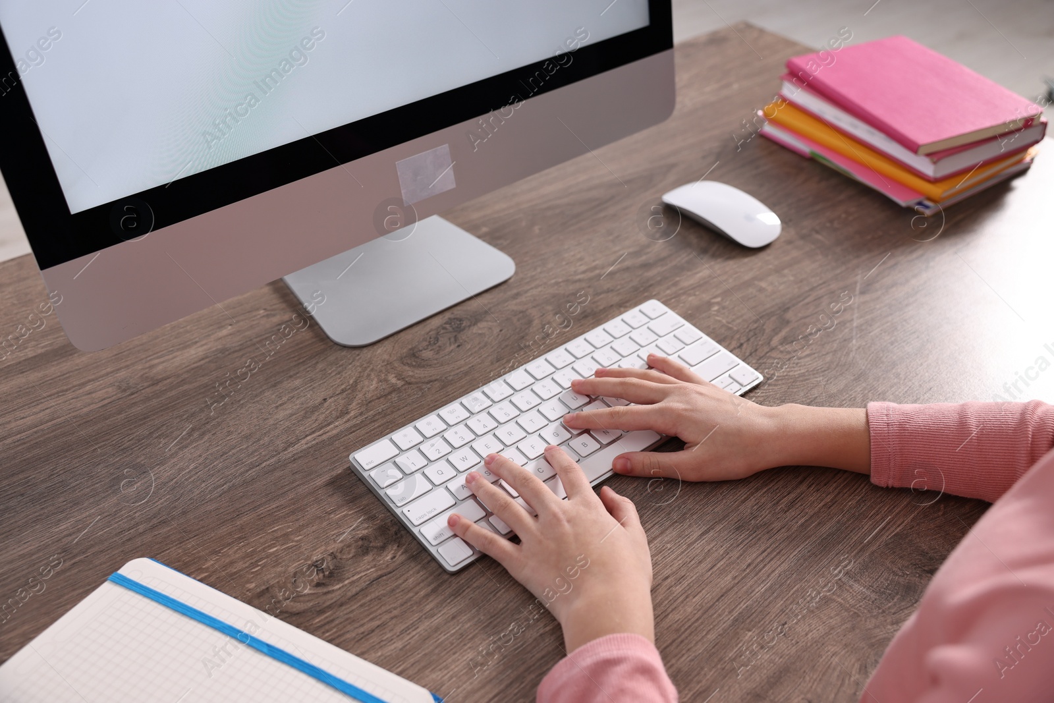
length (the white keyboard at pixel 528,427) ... 25.1 cm
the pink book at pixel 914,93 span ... 22.8 cm
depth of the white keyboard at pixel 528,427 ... 76.7 cm
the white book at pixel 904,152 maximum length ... 23.2 cm
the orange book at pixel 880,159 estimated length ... 21.4 cm
